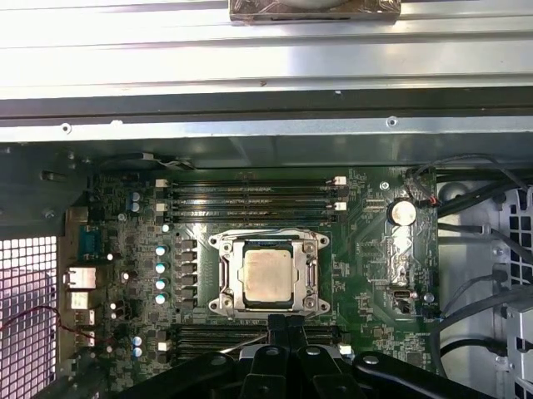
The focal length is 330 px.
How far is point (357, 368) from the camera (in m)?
0.106
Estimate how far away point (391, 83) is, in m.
0.308
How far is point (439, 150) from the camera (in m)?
0.219
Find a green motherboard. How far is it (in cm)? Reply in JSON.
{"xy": [154, 224], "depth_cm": 28.7}
